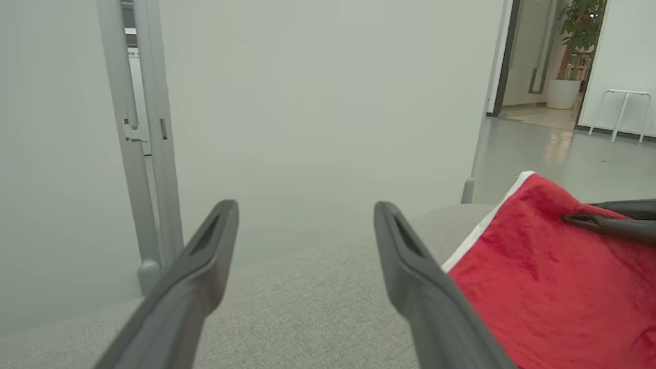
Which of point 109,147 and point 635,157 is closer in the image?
point 109,147

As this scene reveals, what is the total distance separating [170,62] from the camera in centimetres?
52.8

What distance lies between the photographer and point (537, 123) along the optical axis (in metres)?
3.943

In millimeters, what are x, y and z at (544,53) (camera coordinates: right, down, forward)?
(2473, -1512, 4094)

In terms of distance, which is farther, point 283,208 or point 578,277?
point 283,208

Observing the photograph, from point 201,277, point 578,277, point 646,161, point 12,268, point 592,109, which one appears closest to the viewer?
point 201,277

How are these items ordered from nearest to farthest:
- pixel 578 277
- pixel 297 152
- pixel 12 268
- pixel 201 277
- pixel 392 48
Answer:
1. pixel 201 277
2. pixel 578 277
3. pixel 12 268
4. pixel 297 152
5. pixel 392 48

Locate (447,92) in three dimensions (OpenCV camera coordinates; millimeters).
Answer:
(322, -249, 953)

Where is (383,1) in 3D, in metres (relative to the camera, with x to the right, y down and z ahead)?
(0.117, -0.394, 0.743)

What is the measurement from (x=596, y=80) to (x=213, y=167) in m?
4.139

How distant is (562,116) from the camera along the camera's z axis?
3995 millimetres

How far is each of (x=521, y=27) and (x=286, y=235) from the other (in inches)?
166.77

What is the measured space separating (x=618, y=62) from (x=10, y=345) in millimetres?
4466

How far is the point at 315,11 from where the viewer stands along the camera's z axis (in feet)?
2.152

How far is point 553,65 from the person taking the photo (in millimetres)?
4103

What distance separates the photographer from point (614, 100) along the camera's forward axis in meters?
3.372

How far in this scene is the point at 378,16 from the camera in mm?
748

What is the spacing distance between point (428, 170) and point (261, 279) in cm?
74.0

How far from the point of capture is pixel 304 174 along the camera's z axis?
744 mm

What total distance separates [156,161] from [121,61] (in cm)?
16.4

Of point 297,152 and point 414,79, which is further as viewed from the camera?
point 414,79

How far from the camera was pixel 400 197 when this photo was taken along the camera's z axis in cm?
95.6

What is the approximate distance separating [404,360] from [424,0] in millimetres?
803
